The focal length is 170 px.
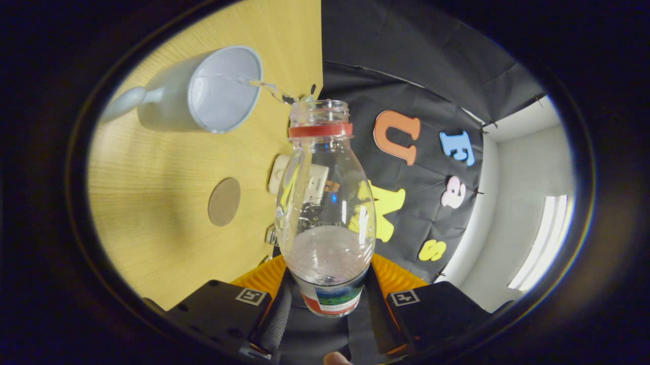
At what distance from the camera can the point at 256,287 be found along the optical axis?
7.7 cm

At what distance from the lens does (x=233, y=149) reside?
0.28 m

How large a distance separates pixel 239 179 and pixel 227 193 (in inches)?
2.06

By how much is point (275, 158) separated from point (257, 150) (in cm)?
13.2

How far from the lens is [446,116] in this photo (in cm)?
89.0

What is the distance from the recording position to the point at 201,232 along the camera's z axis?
227 mm

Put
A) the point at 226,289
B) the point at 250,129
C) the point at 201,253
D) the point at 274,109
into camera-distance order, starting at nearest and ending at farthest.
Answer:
the point at 226,289 < the point at 201,253 < the point at 250,129 < the point at 274,109

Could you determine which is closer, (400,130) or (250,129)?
(250,129)

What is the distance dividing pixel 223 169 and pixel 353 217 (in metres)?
0.29

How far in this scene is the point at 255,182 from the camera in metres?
0.42

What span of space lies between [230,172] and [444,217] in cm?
127.2

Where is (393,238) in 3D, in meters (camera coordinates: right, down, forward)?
(0.396, 0.356, 0.949)

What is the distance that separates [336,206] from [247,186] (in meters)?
0.37

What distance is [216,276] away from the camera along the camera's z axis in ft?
0.87

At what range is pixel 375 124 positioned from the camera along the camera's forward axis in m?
0.85

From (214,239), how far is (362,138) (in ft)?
2.74

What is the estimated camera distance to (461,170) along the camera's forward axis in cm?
96.8

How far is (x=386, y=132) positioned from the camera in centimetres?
86.8

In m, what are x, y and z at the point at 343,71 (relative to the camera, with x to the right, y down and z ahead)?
(0.084, -0.843, 0.782)

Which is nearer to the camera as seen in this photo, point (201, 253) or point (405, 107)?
point (201, 253)

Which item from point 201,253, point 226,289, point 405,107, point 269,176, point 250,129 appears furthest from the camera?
point 405,107

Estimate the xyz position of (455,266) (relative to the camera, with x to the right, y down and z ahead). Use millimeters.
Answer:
(1261, 902, 1128)

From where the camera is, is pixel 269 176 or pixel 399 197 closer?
pixel 269 176
